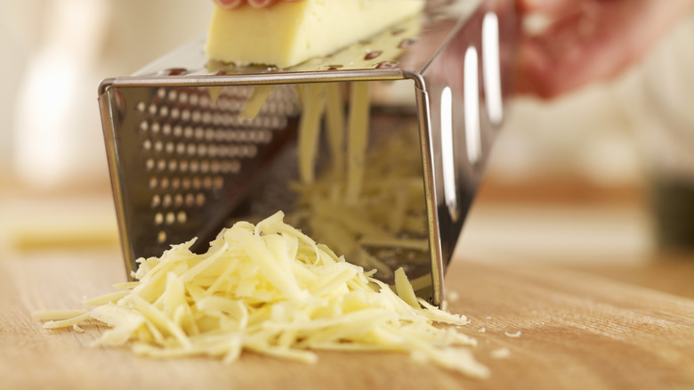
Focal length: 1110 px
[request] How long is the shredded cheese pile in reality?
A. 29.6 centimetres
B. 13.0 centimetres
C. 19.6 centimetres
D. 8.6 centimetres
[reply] B
